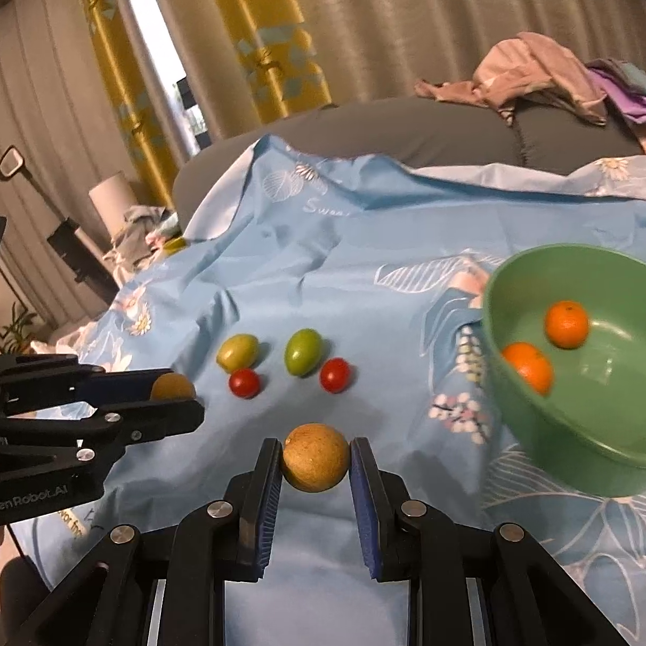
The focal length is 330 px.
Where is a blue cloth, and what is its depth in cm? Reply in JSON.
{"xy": [369, 253], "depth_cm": 40.6}
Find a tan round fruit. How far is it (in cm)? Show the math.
Location: (316, 453)
Edges: (315, 423), (315, 492)
Size in pixels = 492 - 423 = 69 px
Physical size ≈ 2.4 cm
Distance = focal length · physical size / size in pixels = 330 · 2.4 / 69 = 11.5 cm
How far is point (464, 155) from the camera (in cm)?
44.3
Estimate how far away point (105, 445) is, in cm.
10.2
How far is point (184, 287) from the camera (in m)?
0.49
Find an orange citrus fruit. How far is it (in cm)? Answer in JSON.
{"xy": [529, 361], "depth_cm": 18.9}
